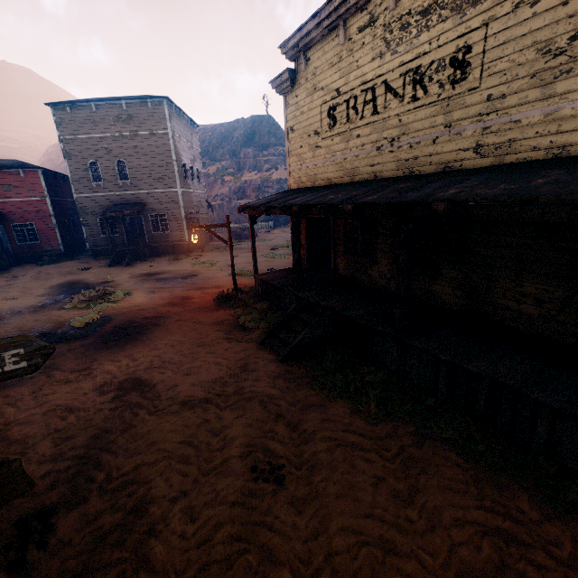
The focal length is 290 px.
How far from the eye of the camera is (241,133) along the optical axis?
197 ft

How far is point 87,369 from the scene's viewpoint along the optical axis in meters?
7.43

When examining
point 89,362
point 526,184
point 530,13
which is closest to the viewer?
point 526,184

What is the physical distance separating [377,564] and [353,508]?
0.62 metres

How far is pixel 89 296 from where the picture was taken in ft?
40.8

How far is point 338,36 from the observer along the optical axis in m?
8.21

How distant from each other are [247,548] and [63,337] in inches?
367

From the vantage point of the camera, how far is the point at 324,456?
453 cm

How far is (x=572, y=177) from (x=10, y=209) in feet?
98.2

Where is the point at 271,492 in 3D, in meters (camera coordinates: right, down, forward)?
(-0.24, 2.83, 4.02)

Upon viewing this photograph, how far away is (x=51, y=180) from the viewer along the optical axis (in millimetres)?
23000

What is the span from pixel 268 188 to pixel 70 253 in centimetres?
2746

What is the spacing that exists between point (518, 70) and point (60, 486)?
396 inches

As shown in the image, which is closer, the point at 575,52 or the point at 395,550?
the point at 395,550

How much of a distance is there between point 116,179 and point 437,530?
2611cm

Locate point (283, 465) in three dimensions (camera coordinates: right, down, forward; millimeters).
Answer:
(-89, 2668, 4367)

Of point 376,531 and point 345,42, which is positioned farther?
point 345,42

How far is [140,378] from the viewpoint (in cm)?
688

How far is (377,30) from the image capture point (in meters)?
7.14

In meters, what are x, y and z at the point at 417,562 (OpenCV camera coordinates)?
(1.41, 2.99, 3.16)

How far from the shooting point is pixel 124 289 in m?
14.5

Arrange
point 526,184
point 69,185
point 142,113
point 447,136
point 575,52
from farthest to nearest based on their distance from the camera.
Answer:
1. point 69,185
2. point 142,113
3. point 447,136
4. point 575,52
5. point 526,184
